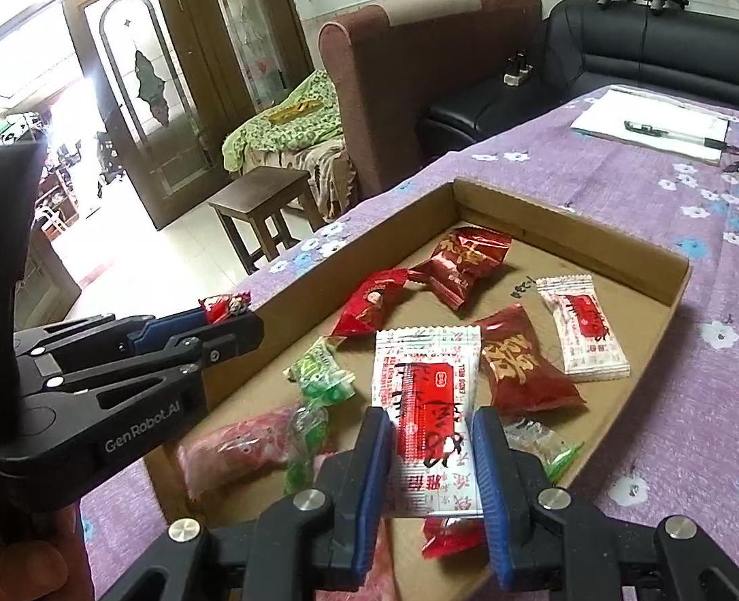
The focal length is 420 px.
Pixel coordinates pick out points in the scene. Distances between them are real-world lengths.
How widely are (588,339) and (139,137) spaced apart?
122.84 inches

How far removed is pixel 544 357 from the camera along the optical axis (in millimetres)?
222

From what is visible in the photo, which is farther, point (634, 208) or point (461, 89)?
point (461, 89)

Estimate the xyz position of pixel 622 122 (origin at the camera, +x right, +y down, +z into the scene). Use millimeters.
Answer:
(304, -225, 414)

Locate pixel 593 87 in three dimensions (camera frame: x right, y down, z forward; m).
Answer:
(0.749, -0.754, 1.163)

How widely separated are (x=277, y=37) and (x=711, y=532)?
3.52m

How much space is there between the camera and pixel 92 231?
3.32 meters

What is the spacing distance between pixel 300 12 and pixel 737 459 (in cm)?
361.1

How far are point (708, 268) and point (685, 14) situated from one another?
137.6 cm

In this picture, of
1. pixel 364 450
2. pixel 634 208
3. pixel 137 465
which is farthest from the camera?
pixel 634 208

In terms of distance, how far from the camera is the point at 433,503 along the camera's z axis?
0.348 ft

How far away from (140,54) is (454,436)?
316.6cm

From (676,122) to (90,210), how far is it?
184.67 inches

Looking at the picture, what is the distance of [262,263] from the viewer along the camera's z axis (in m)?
1.75

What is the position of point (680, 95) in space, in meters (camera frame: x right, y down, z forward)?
(0.953, -0.671, 0.936)

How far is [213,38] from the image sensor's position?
2463mm

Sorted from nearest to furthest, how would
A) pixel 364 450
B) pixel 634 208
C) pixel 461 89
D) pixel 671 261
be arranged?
pixel 364 450 → pixel 671 261 → pixel 634 208 → pixel 461 89

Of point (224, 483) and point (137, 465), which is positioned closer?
point (224, 483)

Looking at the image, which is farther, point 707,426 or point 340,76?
point 340,76

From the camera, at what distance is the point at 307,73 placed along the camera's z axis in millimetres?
3045

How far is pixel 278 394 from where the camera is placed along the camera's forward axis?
0.26 meters

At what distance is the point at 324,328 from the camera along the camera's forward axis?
29.4 centimetres

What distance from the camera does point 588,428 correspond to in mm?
183
